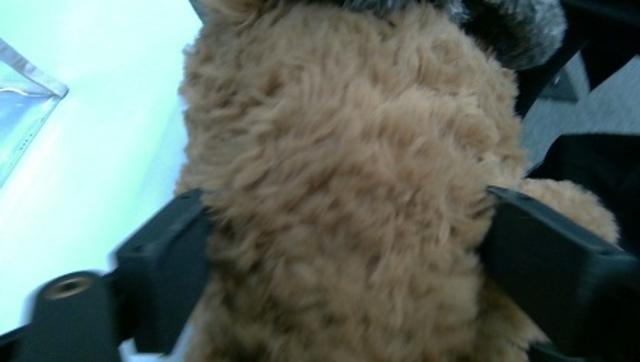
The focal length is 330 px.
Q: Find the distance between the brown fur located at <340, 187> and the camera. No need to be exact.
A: 8 cm from the camera.
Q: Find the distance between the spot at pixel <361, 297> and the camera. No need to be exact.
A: 8 cm from the camera.
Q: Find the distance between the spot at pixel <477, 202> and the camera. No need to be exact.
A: 9 cm from the camera.
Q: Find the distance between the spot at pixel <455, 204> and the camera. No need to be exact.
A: 9 cm from the camera.
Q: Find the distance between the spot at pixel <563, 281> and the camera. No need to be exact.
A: 7 cm from the camera.
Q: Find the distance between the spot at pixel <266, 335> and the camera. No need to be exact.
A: 8 cm from the camera.
